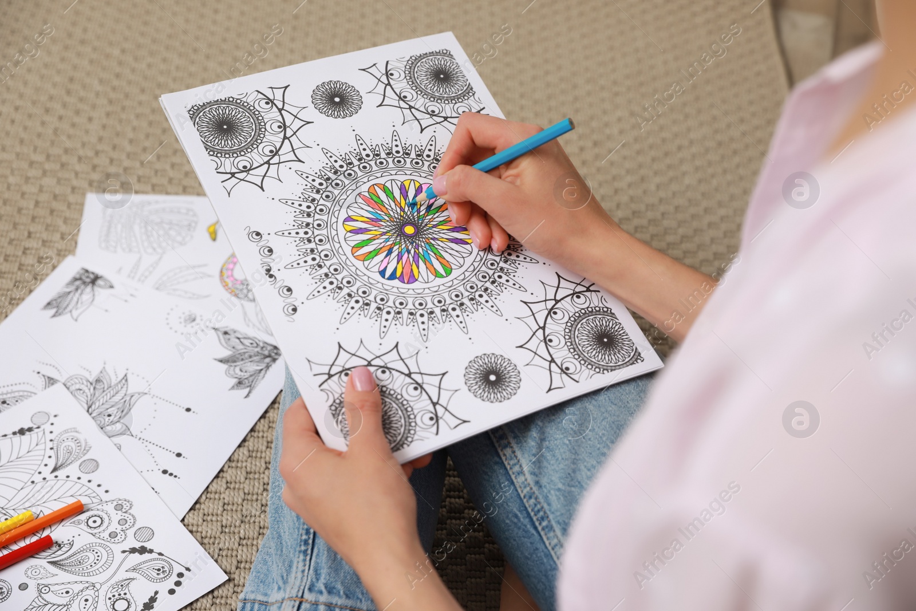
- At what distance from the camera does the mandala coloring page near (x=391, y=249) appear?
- Looks like 21.3 in.
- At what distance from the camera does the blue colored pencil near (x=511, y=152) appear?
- Looks like 21.5 in.
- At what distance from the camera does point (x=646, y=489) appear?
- Looks like 13.4 in.
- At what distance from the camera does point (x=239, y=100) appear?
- Looks like 22.4 in.
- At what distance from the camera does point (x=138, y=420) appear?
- Looks like 25.4 in.
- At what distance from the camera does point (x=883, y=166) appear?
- Looks like 12.3 in.
